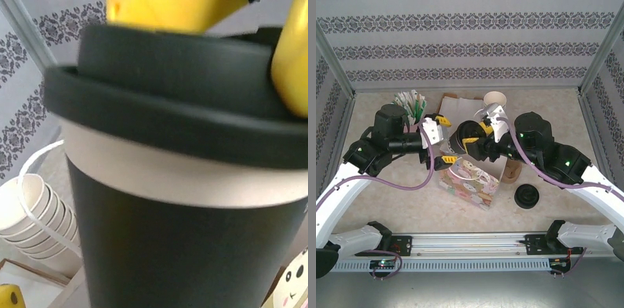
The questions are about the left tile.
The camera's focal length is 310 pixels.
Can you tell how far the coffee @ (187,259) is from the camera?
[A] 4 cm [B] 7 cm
[B]

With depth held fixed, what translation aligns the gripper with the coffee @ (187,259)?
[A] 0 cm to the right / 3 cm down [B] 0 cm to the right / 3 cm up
[B]

